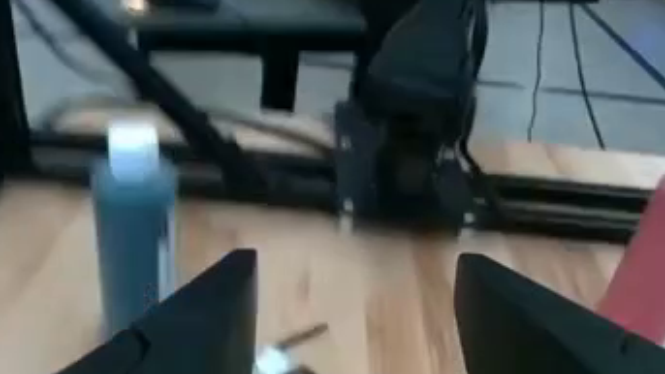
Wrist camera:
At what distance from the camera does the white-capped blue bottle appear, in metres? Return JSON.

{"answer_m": 0.348}

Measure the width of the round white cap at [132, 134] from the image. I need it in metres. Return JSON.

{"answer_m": 0.026}

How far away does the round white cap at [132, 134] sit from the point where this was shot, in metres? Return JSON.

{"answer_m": 0.351}

